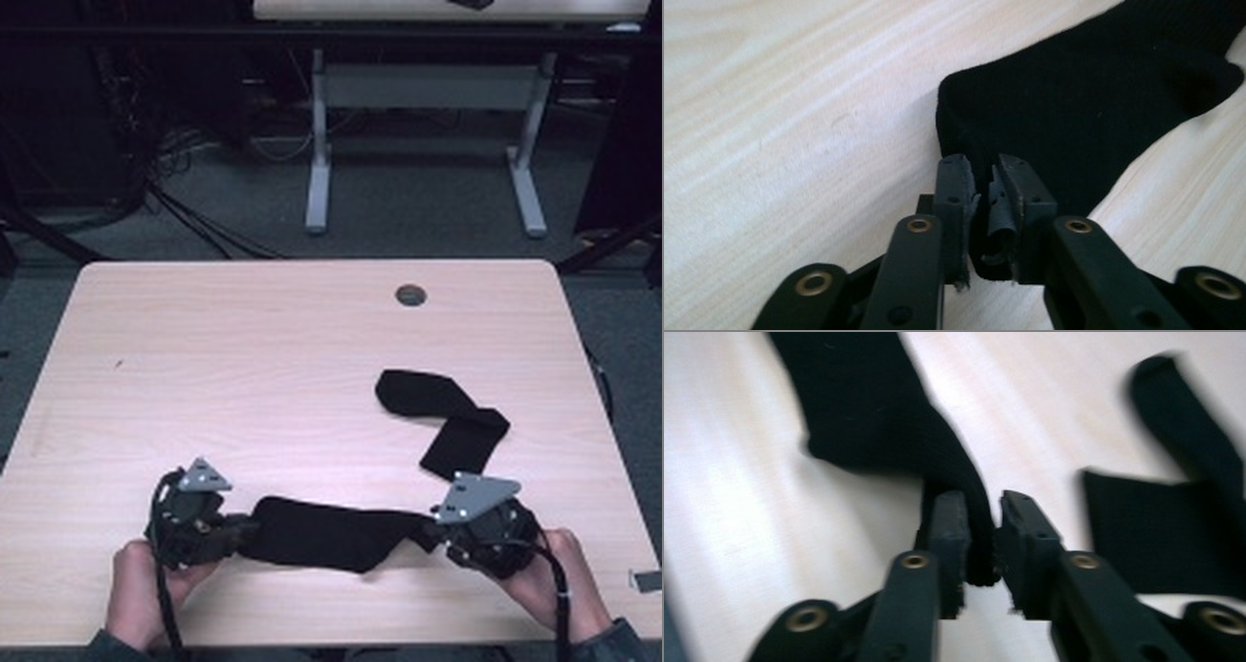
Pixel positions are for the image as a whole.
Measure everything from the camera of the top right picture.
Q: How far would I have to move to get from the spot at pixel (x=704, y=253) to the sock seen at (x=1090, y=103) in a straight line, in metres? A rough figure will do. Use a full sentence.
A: Measured in 3D, the distance from the spot at pixel (x=704, y=253) to the sock seen at (x=1090, y=103) is 0.17 m.
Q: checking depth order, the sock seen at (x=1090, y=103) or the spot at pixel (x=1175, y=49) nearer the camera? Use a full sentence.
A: Weighing the sock seen at (x=1090, y=103) against the spot at pixel (x=1175, y=49) for camera distance, the nearer is the sock seen at (x=1090, y=103).
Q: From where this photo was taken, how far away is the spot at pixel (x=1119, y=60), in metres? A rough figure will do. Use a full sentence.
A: The z-distance from the camera to the spot at pixel (x=1119, y=60) is 0.17 m.
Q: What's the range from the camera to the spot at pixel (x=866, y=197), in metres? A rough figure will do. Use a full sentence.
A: The camera is separated from the spot at pixel (x=866, y=197) by 0.12 m.
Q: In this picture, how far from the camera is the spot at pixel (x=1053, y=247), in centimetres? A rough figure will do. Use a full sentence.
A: Looking through the camera, the spot at pixel (x=1053, y=247) is about 7 cm away.
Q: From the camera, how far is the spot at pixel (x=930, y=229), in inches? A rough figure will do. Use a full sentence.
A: Measured from the camera, the spot at pixel (x=930, y=229) is 3 in away.
